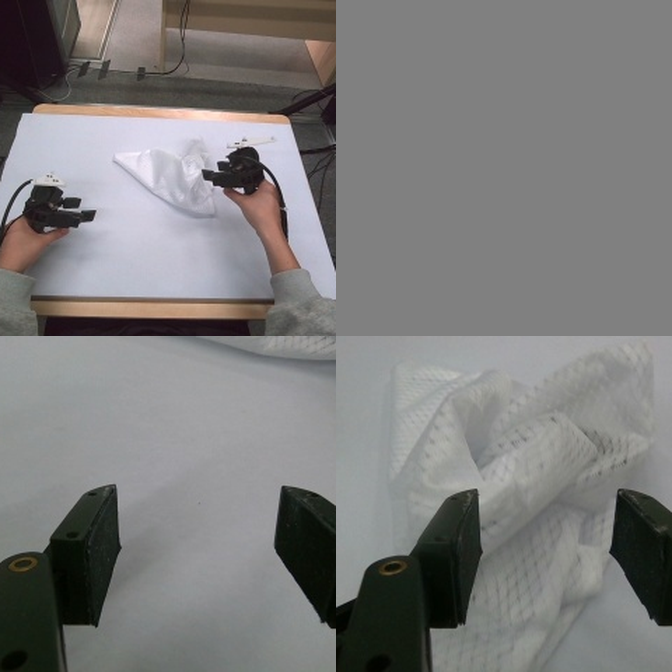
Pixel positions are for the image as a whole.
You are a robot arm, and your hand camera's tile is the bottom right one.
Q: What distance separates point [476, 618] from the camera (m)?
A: 0.175
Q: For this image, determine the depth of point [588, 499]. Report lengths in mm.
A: 185
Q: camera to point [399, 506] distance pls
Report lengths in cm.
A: 22.1
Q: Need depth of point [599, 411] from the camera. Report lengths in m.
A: 0.190
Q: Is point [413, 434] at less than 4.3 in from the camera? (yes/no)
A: No.
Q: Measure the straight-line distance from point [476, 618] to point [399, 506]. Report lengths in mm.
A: 98
